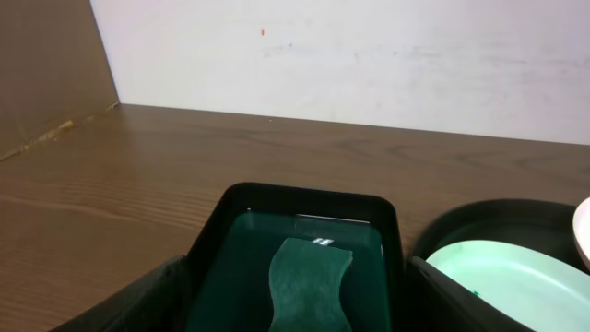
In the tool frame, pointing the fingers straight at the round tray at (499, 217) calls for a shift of 24 centimetres right and 14 centimetres down.
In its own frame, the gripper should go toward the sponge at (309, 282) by 1 centimetre to the right and 12 centimetres down.
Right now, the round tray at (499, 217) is 36 centimetres from the gripper tips.
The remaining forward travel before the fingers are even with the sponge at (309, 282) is 11 centimetres.
